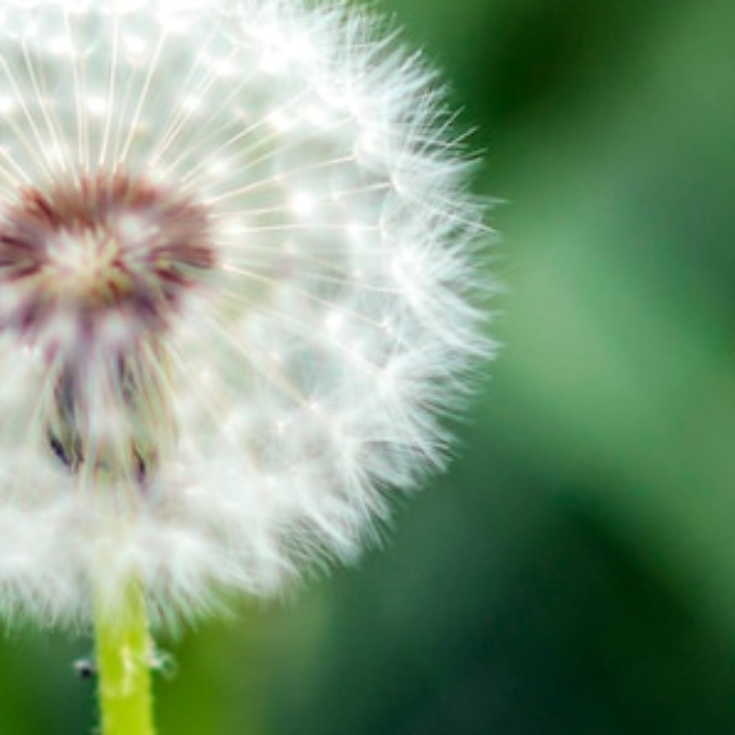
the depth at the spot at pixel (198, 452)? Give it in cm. Its depth is about 13.6 cm.
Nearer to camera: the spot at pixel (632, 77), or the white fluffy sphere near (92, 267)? It looks like the white fluffy sphere near (92, 267) is nearer.
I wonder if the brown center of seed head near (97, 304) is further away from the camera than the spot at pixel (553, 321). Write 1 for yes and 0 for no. 0
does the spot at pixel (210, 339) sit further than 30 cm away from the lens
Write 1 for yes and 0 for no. 0
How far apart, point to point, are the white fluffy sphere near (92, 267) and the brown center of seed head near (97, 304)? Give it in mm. My estimate is 2 mm.
